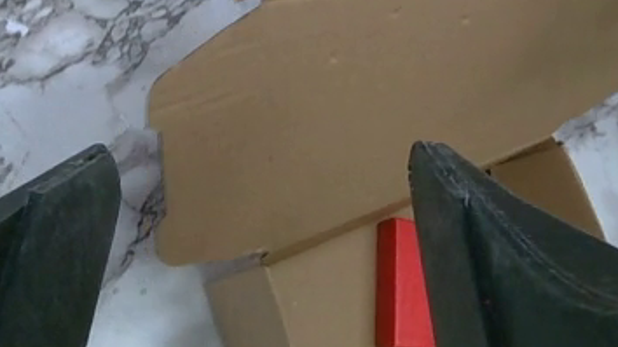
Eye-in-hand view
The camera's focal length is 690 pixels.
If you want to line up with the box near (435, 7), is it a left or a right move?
Right
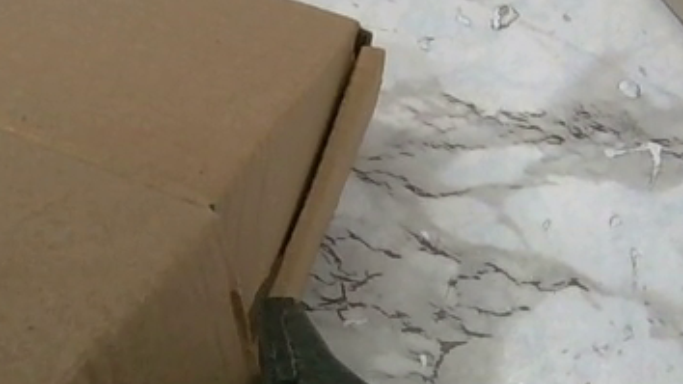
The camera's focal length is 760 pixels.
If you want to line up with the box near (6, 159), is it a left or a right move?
Left
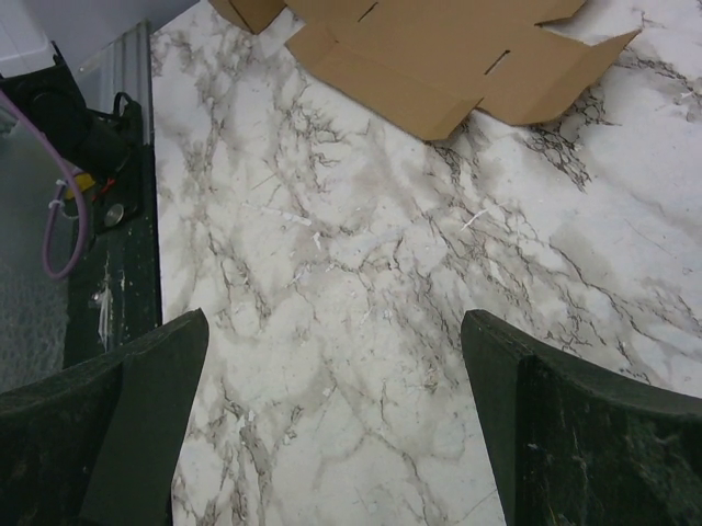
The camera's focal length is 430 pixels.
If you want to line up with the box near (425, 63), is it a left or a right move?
Right
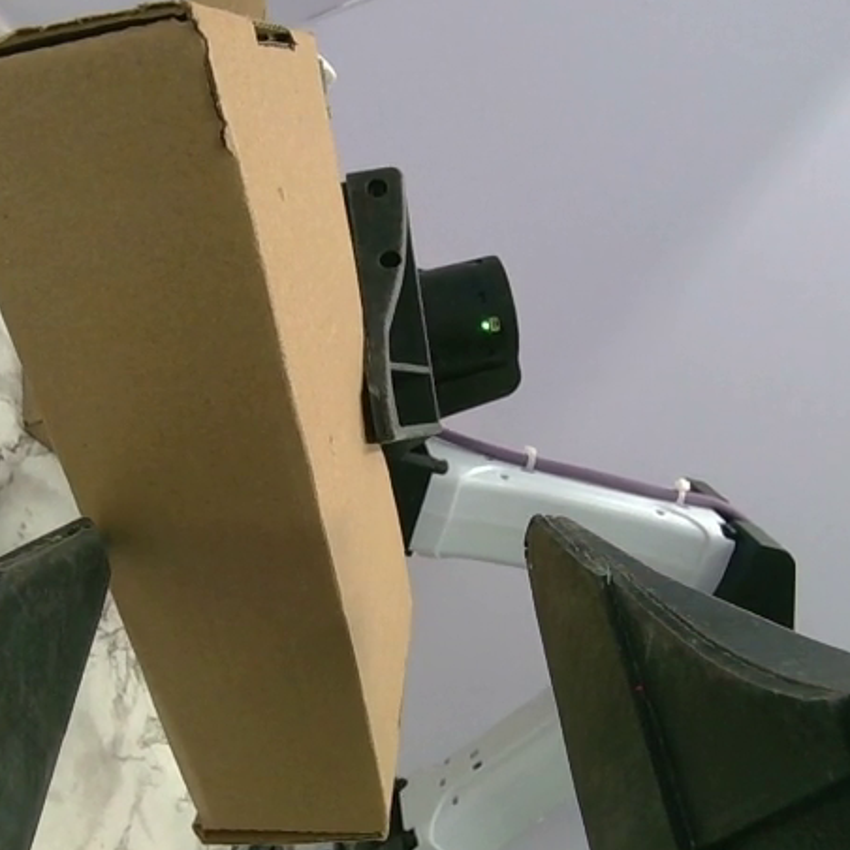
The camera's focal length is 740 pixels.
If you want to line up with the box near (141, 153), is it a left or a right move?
Left
